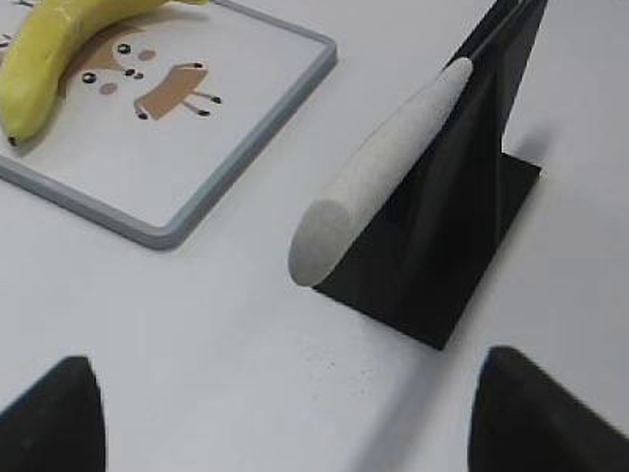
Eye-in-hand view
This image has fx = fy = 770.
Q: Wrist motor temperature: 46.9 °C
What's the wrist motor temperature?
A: 46.9 °C
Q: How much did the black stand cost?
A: The photo can't tell me what the black stand cost.
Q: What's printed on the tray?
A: A cartoon animal
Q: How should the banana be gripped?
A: Grip it gently around the middle so it doesn't bruise.
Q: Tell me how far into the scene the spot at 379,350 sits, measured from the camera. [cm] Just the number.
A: 40.3
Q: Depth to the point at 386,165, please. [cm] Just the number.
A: 27.6
